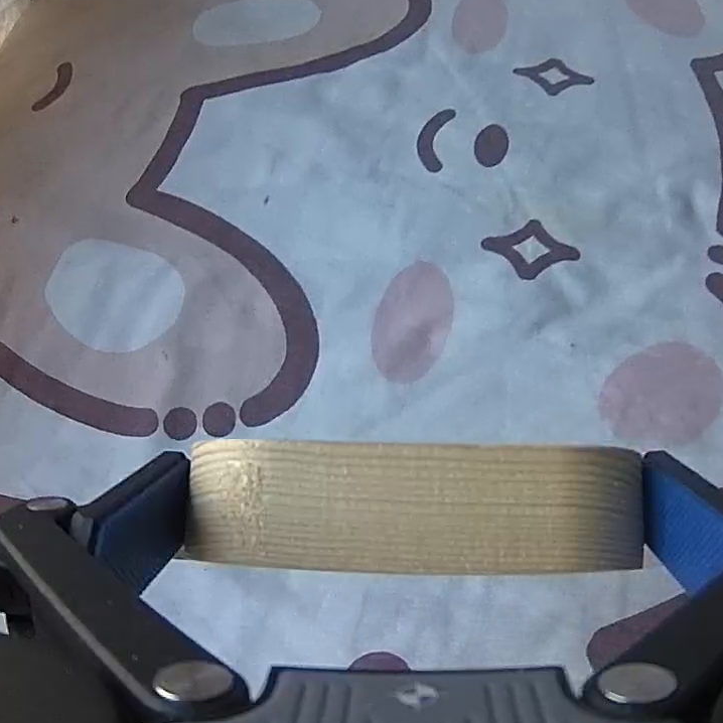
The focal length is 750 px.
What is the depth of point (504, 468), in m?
0.118
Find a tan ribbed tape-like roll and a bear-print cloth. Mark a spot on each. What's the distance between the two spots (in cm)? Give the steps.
Tan ribbed tape-like roll: pixel (419, 510), depth ~ 11.7 cm
Bear-print cloth: pixel (380, 164), depth ~ 31.0 cm
Difference across the image ~ 8.8 cm
Depth difference = 31.0 - 11.7 = 19.3 cm
Straight-line distance = sqrt(difference across the image**2 + depth difference**2) = sqrt(8.8**2 + 19.3**2) = 21.2 cm
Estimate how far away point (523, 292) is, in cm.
27.8
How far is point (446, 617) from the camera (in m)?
0.217
